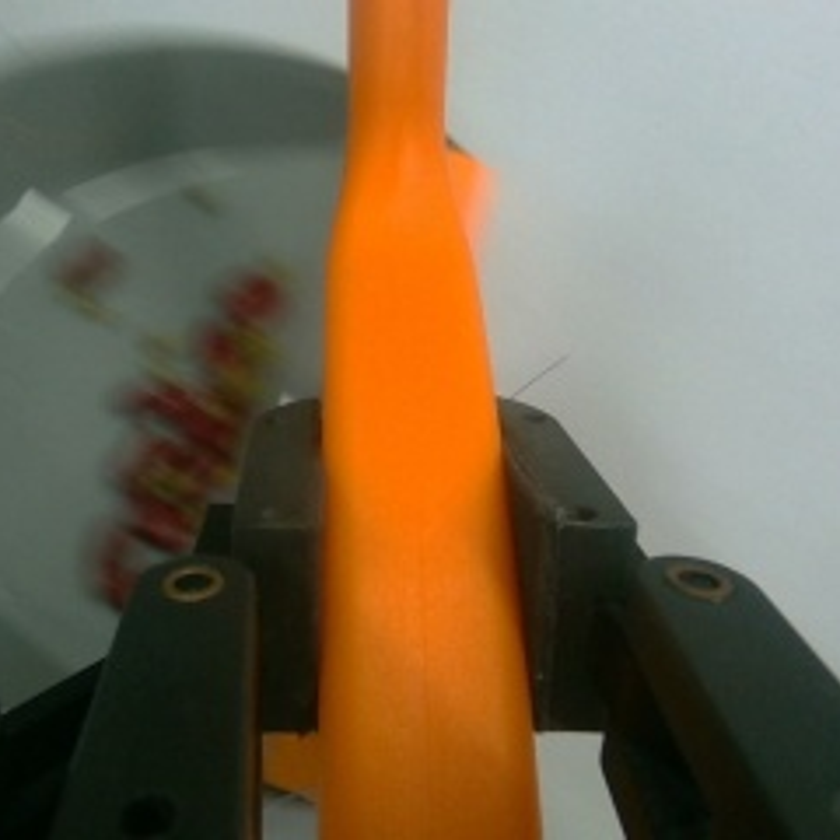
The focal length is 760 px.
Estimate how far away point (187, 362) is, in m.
0.193
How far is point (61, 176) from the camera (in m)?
0.221
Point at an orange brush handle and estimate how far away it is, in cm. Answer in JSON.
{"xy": [421, 719], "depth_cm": 7.4}
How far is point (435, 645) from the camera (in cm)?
7.8
